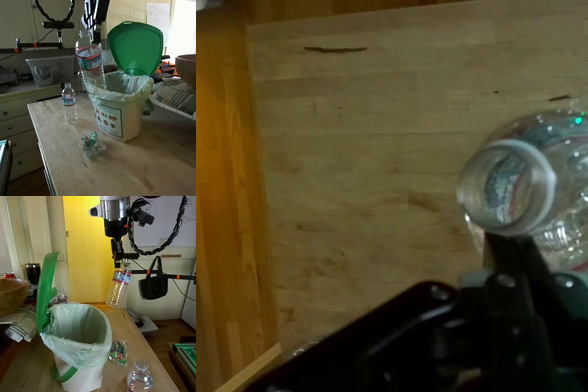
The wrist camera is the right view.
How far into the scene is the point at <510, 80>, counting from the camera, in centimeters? I'd say 51.0 cm.
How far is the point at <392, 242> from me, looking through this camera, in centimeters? 59.2 cm.
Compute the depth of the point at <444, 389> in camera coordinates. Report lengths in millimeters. Its depth is about 119 mm.
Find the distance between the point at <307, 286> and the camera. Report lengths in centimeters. About 64.7 cm.
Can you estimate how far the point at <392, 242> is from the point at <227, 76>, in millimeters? The distance is about 1303 mm.
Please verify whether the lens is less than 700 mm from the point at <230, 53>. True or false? False
